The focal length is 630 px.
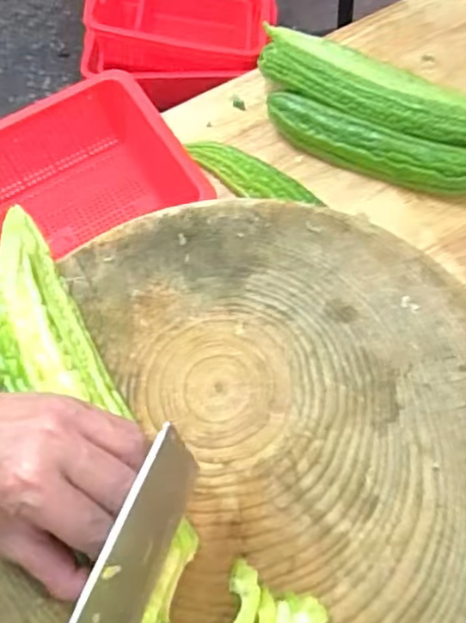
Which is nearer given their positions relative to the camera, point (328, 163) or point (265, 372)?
point (265, 372)

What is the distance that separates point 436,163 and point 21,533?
483 millimetres

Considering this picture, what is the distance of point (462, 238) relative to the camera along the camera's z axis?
0.61 meters

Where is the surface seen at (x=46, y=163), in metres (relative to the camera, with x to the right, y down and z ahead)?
(-0.208, -0.167, 0.706)

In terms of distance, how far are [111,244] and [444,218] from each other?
1.120 feet

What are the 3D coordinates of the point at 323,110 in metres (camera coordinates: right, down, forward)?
(0.097, -0.215, 0.657)

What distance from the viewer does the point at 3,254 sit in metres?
0.44

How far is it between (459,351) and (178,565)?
218 millimetres

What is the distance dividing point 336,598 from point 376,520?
0.160 ft

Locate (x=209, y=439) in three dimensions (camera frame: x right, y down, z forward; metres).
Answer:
(-0.015, 0.083, 0.416)

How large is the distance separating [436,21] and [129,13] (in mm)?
1281

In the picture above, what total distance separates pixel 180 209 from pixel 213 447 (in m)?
0.18

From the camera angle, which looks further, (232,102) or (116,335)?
(232,102)

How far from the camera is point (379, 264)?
0.45m

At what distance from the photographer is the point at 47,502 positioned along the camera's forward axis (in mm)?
314

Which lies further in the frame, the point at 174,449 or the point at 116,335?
the point at 116,335

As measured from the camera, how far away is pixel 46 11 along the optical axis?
201.4 centimetres

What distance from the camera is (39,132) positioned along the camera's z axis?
682mm

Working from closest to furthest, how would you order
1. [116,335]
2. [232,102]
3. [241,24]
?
[116,335] < [232,102] < [241,24]

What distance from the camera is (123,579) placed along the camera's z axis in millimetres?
299

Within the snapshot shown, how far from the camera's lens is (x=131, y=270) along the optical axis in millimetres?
474

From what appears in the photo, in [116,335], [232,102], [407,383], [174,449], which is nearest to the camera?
[174,449]

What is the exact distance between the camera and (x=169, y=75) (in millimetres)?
1637
